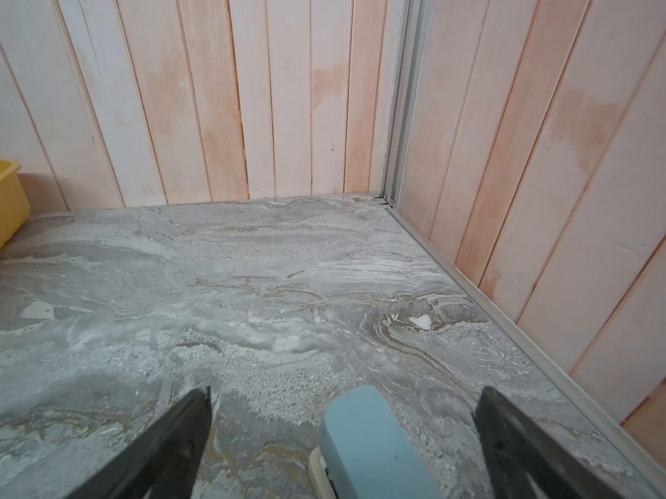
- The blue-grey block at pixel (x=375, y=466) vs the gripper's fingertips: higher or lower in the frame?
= lower
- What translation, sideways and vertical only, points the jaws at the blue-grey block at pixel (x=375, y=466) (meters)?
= 0.013 to the right and 0.049 down
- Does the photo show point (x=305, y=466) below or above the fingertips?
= below
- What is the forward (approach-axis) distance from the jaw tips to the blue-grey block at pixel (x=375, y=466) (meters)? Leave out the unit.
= 0.007
